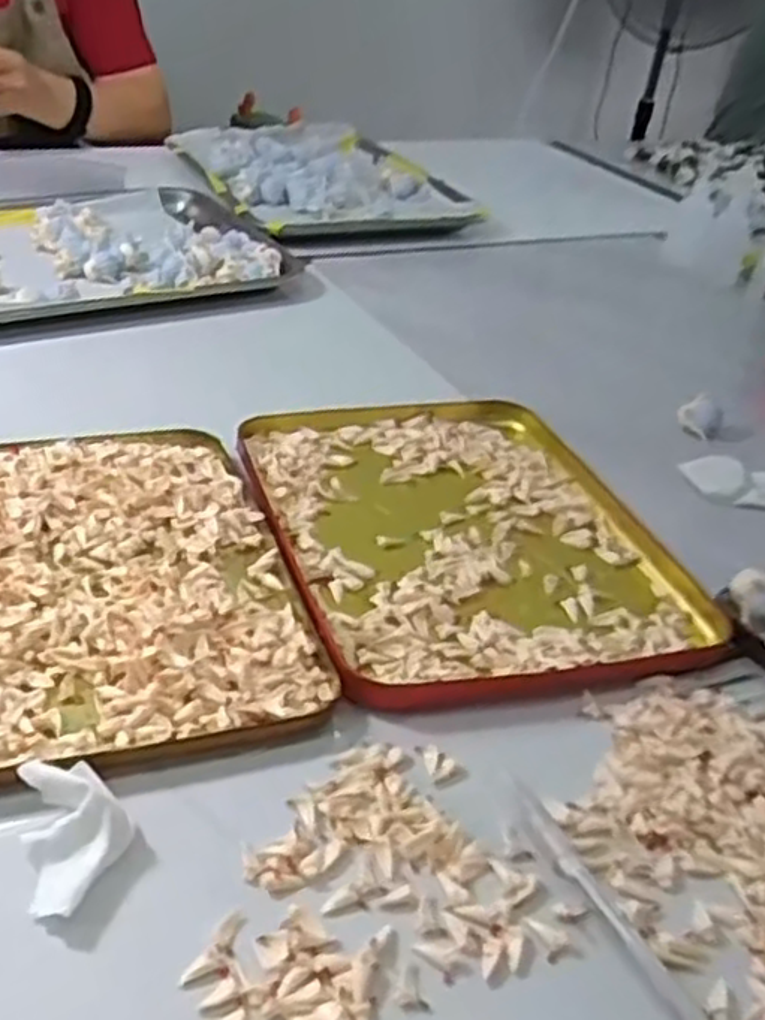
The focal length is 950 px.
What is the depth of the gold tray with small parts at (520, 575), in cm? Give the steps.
Edges: (240, 427), (731, 650)
Actual size ≈ 30.0 cm
Size in the image = √((731 - 240)² + (650 - 427)²) = 539 px
Depth = focal length · actual size / size in the image = 950 · 30.0 / 539 = 52.9 cm
